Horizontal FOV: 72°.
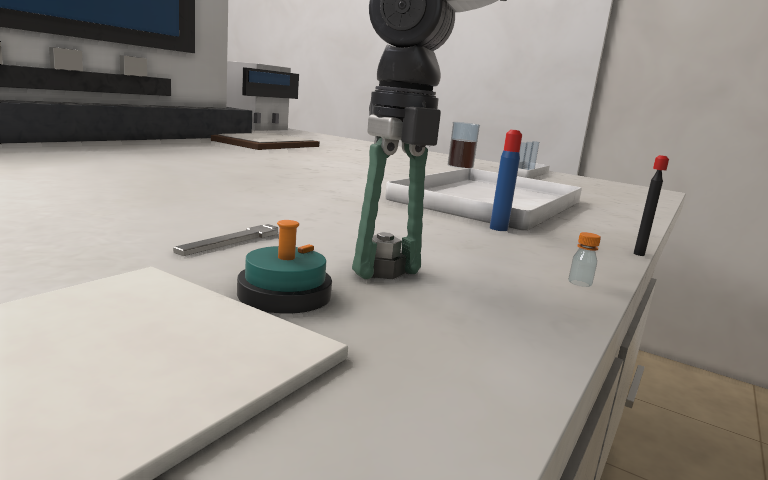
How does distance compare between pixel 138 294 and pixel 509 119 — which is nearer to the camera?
pixel 138 294

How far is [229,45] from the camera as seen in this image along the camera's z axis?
352.1 cm

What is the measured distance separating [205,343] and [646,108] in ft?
7.943

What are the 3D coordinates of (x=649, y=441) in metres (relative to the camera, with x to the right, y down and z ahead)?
(0.918, 0.696, 1.818)

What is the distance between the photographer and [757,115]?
211.9 centimetres

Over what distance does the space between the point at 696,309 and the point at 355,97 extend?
206.6 cm

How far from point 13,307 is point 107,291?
6.7cm

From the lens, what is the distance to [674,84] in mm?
2250

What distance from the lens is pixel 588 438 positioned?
2.483 feet

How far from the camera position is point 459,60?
2695 mm

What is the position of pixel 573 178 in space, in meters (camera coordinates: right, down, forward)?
(0.579, -0.188, 1.608)

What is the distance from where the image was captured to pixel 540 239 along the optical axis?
82.8 centimetres

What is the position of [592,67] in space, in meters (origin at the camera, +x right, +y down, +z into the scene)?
(0.940, -0.778, 2.371)

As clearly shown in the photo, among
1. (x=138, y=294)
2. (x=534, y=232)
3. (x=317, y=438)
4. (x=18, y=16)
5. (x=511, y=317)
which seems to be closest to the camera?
(x=317, y=438)

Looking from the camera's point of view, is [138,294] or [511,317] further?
[511,317]

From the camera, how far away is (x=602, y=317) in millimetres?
538

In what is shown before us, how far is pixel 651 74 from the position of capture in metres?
2.289

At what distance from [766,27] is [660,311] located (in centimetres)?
124.3

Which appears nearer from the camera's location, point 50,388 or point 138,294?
point 50,388

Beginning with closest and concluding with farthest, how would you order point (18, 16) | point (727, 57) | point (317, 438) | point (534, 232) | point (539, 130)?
point (317, 438), point (534, 232), point (18, 16), point (727, 57), point (539, 130)

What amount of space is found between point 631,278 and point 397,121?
381 millimetres

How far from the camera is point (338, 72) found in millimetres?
3099

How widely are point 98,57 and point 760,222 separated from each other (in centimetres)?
247.4
